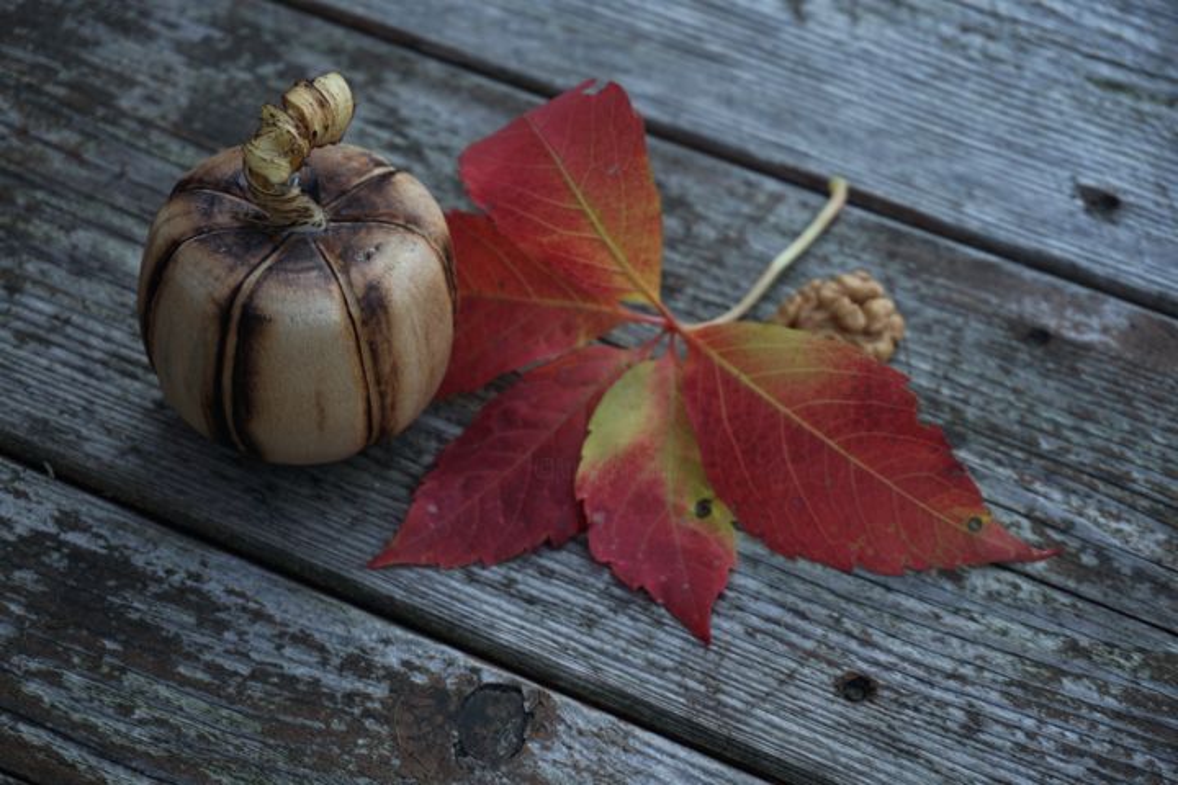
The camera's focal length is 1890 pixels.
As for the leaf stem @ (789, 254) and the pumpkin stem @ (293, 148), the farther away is the leaf stem.
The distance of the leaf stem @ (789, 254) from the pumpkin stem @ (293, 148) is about 12 centimetres.
